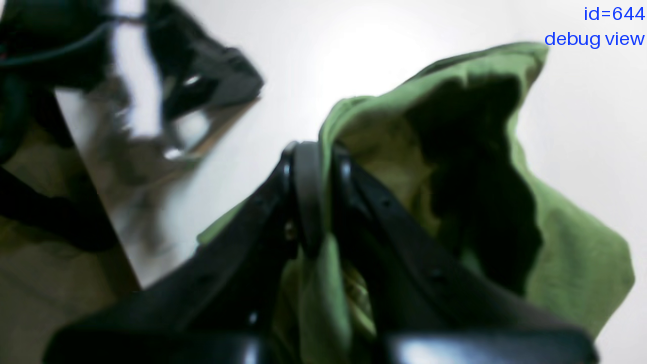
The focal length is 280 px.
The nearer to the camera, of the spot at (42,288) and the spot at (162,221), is the spot at (162,221).
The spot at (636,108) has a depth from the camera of 21.6 centimetres.
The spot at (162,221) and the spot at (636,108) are 36.6 centimetres apart.
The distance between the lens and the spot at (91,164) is 18.7 centimetres.
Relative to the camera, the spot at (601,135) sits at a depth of 20.7 centimetres.
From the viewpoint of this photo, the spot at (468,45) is 22.8 centimetres away.
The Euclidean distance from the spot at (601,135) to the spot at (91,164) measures 36.9 centimetres.
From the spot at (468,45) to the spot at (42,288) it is 118.6 centimetres.
